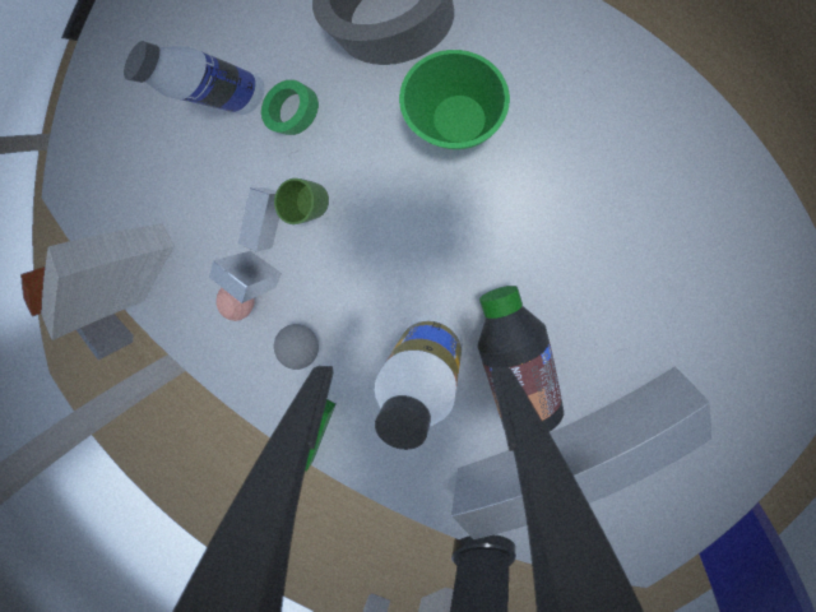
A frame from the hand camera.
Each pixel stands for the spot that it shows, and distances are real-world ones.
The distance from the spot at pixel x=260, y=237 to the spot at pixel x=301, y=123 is 11 centimetres.
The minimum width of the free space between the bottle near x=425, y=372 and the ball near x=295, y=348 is 8 centimetres.
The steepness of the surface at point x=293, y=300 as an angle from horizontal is 0 degrees.
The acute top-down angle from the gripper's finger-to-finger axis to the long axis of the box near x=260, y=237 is 70 degrees.
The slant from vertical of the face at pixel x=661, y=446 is 90 degrees.
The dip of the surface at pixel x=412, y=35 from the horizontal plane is 89 degrees.
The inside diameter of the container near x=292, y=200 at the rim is 3 centimetres.
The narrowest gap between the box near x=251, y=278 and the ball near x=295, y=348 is 4 centimetres.
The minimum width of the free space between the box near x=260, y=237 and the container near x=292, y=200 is 1 centimetre.
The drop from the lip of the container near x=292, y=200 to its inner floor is 3 centimetres.
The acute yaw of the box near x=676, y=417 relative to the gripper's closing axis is 33 degrees.
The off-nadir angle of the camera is 21 degrees.
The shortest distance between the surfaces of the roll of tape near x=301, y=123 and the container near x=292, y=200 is 5 centimetres.
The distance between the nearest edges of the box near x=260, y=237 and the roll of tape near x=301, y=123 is 5 centimetres.
